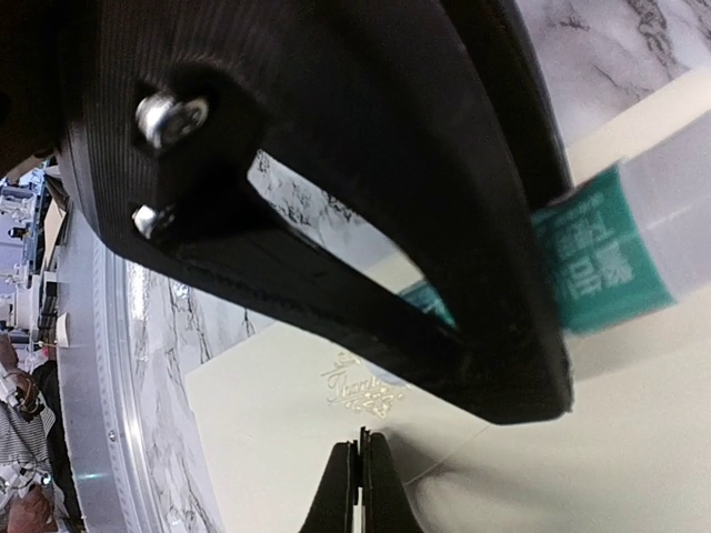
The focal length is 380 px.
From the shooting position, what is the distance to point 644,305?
3.5 centimetres

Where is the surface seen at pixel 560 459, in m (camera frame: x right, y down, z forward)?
(0.046, 0.042, 0.066)

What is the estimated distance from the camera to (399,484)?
7.1cm

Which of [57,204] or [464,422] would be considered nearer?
[464,422]

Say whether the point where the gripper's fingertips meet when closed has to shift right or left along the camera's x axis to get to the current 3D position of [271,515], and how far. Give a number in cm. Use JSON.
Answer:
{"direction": "left", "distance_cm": 3.0}

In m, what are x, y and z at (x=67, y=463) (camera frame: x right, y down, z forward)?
(-0.611, 0.436, 0.603)

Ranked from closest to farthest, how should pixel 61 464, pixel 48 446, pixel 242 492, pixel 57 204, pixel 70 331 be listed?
pixel 242 492 < pixel 70 331 < pixel 57 204 < pixel 61 464 < pixel 48 446

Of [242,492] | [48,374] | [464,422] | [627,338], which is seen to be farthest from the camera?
[48,374]

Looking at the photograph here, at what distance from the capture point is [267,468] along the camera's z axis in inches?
4.98

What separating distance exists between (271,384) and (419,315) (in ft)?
0.29

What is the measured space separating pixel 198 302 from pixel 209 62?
0.16 metres

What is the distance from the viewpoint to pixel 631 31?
0.200ft

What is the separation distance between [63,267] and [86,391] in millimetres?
282

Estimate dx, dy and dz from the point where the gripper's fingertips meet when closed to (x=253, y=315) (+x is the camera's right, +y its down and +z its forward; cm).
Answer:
(-3.6, -3.3, 4.5)

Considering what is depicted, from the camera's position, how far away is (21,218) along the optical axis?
7.732 feet

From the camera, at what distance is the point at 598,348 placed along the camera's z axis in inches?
2.55

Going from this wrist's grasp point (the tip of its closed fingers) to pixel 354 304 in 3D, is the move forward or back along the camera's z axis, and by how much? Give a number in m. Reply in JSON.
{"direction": "back", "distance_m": 0.038}

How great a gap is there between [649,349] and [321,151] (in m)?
0.07

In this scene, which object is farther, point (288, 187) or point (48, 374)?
point (48, 374)

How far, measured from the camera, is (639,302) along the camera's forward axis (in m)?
0.04

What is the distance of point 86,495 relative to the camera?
41.9 cm

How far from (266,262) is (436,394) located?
1.31 inches

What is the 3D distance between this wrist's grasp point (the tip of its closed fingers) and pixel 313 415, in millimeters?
23

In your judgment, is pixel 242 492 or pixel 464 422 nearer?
pixel 464 422

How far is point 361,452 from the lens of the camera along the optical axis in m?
0.09

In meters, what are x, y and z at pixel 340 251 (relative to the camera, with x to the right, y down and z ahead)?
(-0.002, -0.004, 0.114)

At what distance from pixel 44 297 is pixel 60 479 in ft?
1.39
